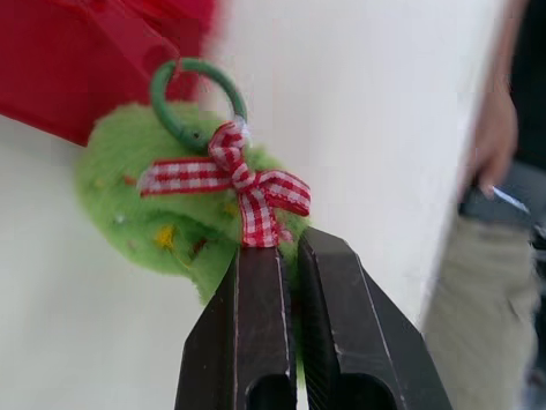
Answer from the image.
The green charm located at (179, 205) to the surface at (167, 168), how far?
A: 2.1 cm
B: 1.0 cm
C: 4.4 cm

B

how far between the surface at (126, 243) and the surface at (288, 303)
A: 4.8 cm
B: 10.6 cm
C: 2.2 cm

A

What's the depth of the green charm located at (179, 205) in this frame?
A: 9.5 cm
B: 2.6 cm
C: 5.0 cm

A

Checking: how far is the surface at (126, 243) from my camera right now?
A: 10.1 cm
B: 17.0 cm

A

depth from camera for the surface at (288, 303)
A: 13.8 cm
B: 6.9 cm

B

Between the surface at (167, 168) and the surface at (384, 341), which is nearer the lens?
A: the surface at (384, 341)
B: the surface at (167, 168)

A

